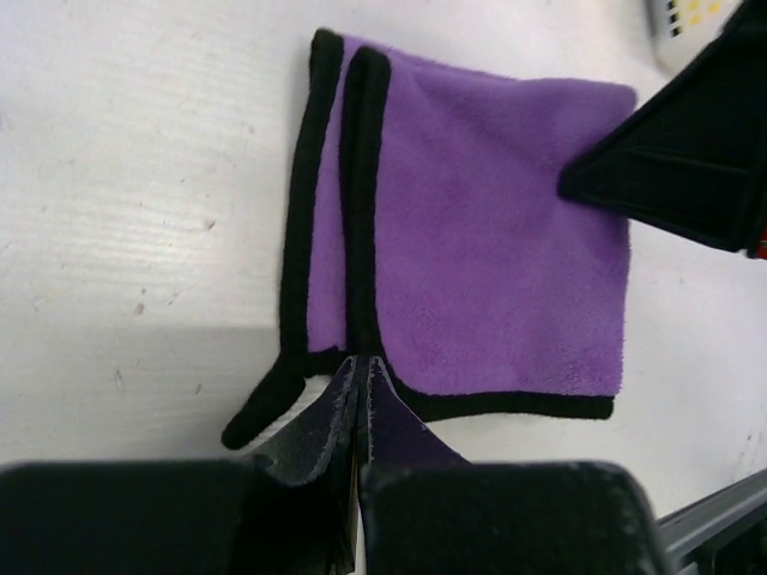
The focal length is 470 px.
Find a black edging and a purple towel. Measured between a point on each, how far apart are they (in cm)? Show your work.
Black edging: at (368, 74), depth ~ 18.4 cm
Purple towel: at (483, 282), depth ~ 20.4 cm
Difference across the image ~ 9.5 cm
Depth difference = 20.4 - 18.4 = 2.0 cm
Straight-line distance = sqrt(difference across the image**2 + depth difference**2) = sqrt(9.5**2 + 2.0**2) = 9.7 cm
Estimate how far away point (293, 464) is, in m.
0.074
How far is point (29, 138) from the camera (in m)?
0.134
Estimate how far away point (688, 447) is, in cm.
33.4
